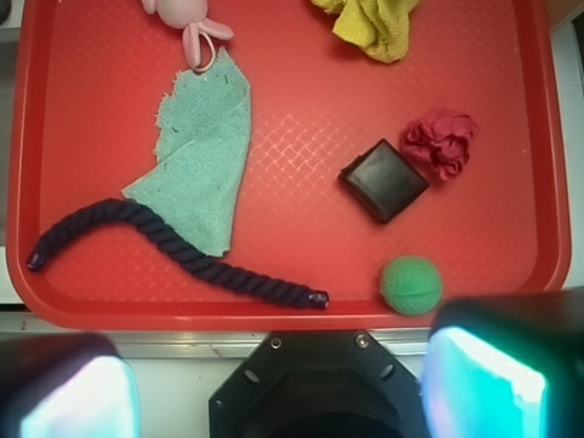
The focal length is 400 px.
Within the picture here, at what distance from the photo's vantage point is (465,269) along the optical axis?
0.950 ft

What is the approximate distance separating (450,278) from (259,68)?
209 mm

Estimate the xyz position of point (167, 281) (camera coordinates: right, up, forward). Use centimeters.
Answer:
(-8.8, -4.4, 28.0)

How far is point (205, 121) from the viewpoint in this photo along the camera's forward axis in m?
0.287

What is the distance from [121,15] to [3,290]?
23.0cm

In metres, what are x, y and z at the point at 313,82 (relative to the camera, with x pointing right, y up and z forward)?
(0.016, 0.102, 0.298)

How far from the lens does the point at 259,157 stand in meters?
0.291

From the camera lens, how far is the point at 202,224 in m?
0.280

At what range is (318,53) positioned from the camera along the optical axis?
0.985 feet

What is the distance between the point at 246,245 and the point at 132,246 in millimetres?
81

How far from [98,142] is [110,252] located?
83mm

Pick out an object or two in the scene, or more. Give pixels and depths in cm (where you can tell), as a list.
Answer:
- crumpled dark red cloth wad (442,144)
- thick navy twisted rope (178,253)
- small matte black rectangular box (384,179): 27.5 cm
- bunched yellow cloth (368,5)
- green knitted ball (412,283)
- red plastic tray (308,241): 28.7 cm

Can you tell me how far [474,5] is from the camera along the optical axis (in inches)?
12.19

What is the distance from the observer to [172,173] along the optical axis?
0.283 meters

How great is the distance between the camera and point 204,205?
0.281m
